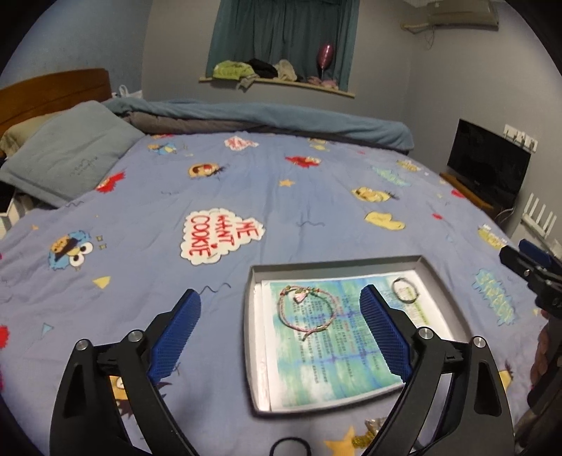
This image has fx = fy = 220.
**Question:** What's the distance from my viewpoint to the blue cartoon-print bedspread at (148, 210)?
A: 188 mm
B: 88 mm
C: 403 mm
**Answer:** C

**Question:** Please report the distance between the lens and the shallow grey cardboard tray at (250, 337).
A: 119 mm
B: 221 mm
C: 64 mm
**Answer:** B

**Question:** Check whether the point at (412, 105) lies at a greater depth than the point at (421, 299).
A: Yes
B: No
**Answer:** A

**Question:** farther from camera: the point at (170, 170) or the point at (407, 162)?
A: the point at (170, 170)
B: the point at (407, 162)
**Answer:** B

